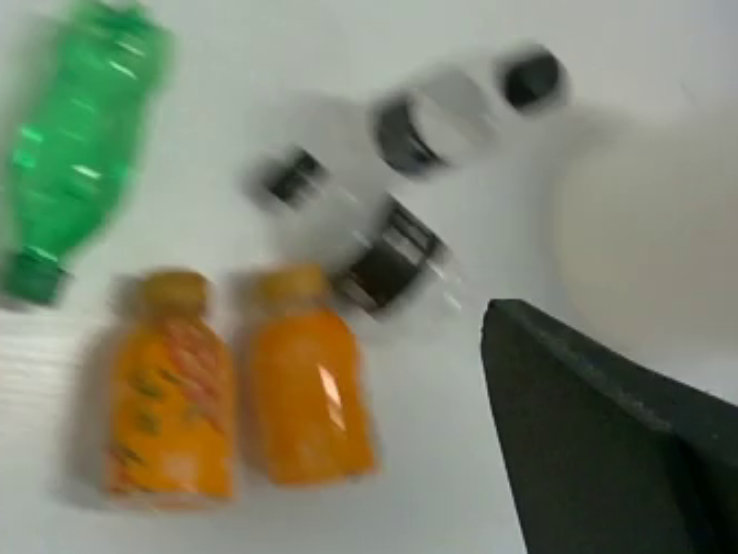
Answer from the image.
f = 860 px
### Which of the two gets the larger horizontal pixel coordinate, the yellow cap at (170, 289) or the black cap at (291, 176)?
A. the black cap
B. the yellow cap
A

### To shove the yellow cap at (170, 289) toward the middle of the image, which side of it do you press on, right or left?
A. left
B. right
A

